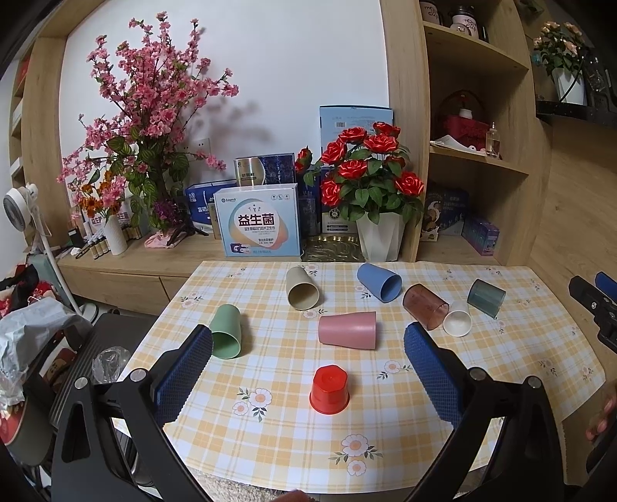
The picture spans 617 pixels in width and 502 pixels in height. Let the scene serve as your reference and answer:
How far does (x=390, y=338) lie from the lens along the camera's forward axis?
448 mm

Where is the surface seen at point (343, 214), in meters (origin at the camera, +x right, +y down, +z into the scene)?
(0.097, -0.115, 0.631)

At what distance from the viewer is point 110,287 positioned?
0.869m

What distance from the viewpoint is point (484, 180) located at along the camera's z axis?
0.770 m

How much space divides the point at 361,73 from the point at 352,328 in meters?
0.907

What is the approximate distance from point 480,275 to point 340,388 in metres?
0.612

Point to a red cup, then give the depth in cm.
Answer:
(330, 390), 29.1 cm

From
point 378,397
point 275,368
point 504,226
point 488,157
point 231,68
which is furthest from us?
point 231,68

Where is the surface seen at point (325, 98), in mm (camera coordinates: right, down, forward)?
(74, -623, 788)

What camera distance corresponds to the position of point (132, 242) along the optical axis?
102.7 centimetres

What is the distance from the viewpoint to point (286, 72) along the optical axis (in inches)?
29.19

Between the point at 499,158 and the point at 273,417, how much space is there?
3.326ft

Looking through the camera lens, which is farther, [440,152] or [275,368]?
[440,152]

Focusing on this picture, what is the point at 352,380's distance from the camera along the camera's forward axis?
371 millimetres

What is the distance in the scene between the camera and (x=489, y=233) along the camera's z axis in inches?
27.93

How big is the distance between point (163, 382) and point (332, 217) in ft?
2.957

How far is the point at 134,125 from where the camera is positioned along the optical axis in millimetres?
642

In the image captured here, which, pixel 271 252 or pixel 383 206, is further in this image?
pixel 271 252

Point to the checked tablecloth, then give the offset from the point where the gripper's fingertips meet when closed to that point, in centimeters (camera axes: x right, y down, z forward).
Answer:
(293,436), offset (-2.0, 23.6, 15.2)
